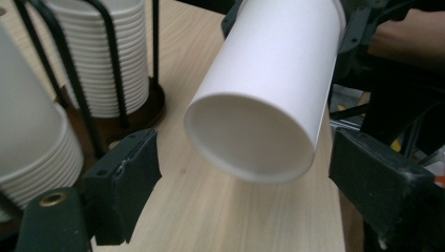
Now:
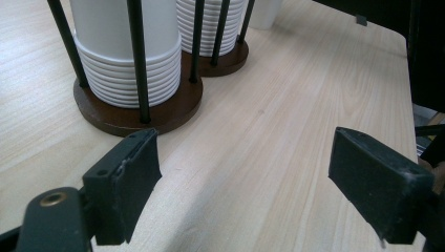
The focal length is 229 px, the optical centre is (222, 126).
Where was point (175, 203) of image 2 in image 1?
out of view
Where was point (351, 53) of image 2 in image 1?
hidden
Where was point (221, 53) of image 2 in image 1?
[131, 110]
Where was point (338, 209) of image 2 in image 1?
out of view
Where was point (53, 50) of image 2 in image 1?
out of view
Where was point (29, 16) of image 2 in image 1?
out of view
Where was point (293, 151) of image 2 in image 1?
[218, 210]
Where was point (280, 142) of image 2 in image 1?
[205, 202]
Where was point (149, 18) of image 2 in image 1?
[3, 133]
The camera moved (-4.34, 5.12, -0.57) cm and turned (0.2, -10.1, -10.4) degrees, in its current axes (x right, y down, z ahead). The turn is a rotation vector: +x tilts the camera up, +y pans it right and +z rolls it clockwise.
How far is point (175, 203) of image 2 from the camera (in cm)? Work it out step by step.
Match in image 1: out of view, so can't triangulate
Depth ≈ 14.8 cm
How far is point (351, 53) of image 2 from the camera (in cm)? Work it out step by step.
Match in image 1: hidden, so can't triangulate
Depth ≈ 35.0 cm
